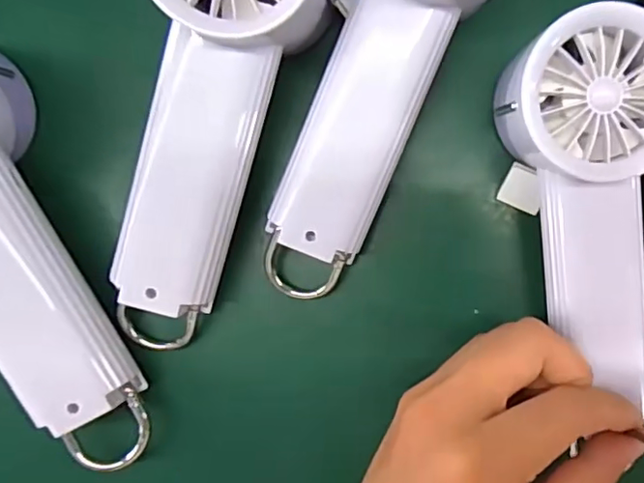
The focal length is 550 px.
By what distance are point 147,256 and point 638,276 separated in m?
0.200

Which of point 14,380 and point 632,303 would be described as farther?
point 14,380

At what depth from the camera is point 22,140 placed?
0.267 m

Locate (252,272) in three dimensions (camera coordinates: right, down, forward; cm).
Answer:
(-2.9, 1.4, 26.9)

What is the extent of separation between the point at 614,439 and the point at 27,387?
234 millimetres

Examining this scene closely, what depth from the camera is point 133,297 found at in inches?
9.59

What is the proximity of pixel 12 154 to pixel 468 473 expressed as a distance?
0.727 ft

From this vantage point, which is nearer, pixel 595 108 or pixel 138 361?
pixel 595 108

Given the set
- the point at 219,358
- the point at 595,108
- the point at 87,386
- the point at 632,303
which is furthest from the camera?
the point at 219,358

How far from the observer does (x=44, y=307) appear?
0.247 meters

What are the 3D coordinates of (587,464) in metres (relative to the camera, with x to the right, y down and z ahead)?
(0.104, 0.088, 0.201)

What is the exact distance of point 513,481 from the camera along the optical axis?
0.174 m

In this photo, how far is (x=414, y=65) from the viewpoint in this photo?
0.703ft

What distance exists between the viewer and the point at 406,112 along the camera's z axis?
0.222m

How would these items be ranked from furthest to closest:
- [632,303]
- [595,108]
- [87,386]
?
1. [87,386]
2. [632,303]
3. [595,108]

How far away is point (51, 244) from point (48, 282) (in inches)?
0.63

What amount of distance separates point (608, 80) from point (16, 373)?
0.836ft

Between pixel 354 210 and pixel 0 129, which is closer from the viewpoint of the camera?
pixel 354 210

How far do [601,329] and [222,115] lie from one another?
175 mm

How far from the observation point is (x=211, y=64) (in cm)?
22.0

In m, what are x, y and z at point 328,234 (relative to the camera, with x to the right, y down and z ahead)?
(0.004, -0.003, 0.231)

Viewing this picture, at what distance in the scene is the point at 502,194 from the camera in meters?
0.241

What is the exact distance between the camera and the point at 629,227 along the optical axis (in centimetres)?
20.3
